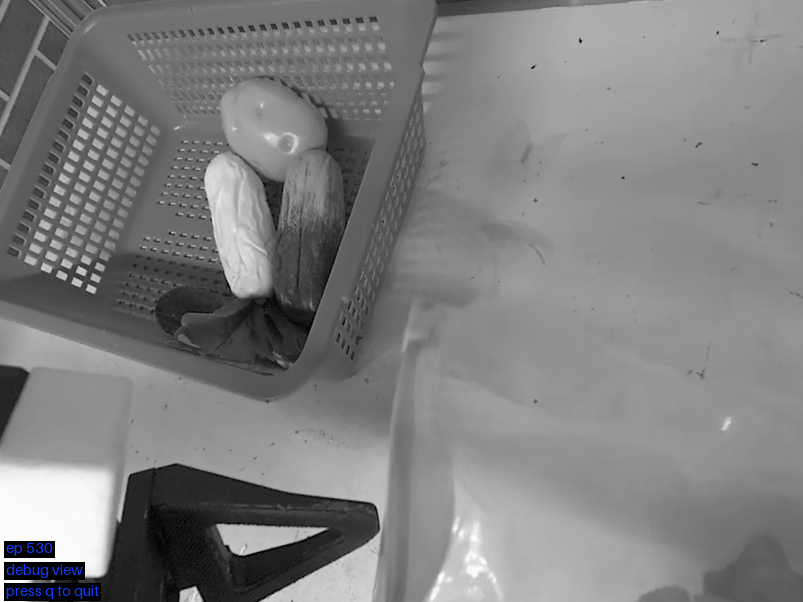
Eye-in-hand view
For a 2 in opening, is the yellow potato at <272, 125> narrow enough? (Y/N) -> N.
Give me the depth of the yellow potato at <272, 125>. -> 16.2 in from the camera.
